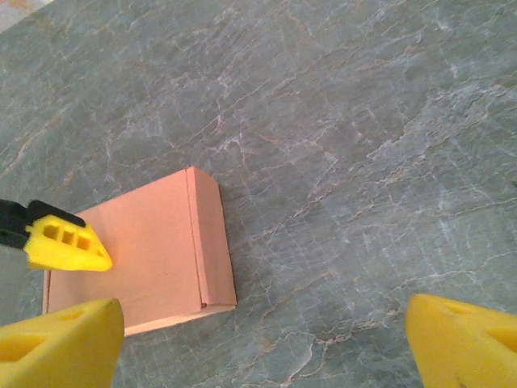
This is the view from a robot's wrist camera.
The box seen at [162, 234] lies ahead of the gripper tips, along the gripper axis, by 5 in.
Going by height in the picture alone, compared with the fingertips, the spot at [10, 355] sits lower.
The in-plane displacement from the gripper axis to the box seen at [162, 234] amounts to 3 in to the left and 2 in down.
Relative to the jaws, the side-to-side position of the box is 3 in to the left.
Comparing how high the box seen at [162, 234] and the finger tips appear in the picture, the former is higher.
